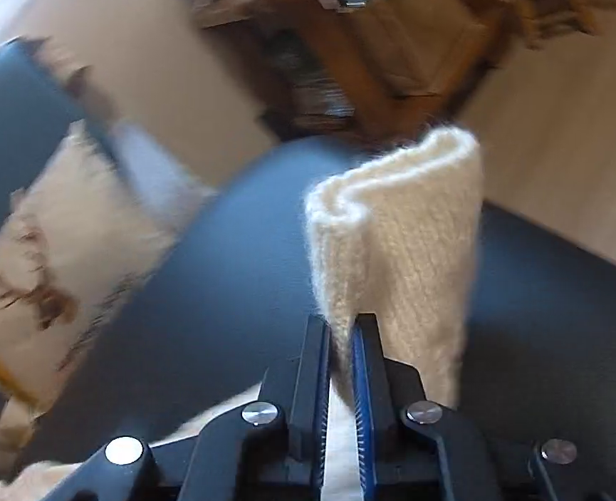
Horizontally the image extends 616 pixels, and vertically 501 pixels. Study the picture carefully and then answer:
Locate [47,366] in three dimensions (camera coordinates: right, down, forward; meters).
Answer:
(-0.533, 0.247, 0.760)

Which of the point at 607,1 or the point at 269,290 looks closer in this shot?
the point at 269,290

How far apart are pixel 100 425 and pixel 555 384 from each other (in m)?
0.355

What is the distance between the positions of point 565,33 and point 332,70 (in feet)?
2.172

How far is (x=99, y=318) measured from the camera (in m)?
0.776

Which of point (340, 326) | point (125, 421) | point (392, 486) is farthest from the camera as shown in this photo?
point (125, 421)

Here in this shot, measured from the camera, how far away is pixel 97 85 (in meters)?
1.010

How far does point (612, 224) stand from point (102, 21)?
1.248 meters

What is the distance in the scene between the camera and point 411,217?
13.6cm

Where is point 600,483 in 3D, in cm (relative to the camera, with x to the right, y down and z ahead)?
(4.8, 4.1, 5.4)

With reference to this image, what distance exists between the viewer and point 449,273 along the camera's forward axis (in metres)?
0.142

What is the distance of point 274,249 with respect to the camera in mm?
313

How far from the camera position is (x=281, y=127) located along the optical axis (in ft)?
4.212

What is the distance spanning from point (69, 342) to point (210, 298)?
0.608 meters

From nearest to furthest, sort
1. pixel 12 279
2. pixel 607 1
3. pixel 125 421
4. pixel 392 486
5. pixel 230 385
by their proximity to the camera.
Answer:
pixel 392 486 < pixel 230 385 < pixel 125 421 < pixel 12 279 < pixel 607 1

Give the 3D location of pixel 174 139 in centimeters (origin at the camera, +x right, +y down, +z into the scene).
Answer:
(-38.2, -30.7, 117.6)

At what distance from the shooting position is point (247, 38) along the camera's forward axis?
1080mm

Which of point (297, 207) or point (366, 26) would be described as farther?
point (366, 26)

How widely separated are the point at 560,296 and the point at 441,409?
0.414 feet

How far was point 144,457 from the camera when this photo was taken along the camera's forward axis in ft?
0.225

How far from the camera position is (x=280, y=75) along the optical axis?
3.708 feet

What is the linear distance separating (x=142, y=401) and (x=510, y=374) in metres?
0.271

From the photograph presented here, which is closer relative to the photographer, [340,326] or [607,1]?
[340,326]
